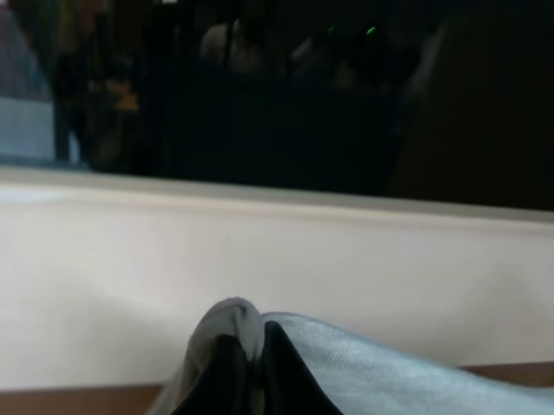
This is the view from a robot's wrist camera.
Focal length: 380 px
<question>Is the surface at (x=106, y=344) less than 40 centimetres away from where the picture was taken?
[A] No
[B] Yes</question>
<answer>[A] No</answer>
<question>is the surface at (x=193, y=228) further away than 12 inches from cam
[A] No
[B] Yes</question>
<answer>[B] Yes</answer>
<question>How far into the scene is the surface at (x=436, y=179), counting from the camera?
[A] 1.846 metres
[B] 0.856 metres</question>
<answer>[B] 0.856 metres</answer>
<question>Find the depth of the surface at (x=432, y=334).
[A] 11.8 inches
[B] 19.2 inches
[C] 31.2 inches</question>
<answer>[C] 31.2 inches</answer>
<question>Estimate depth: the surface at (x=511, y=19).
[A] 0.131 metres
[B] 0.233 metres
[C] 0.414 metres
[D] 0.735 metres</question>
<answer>[D] 0.735 metres</answer>
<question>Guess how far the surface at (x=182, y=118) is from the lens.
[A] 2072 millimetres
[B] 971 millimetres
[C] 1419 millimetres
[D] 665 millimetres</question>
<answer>[D] 665 millimetres</answer>
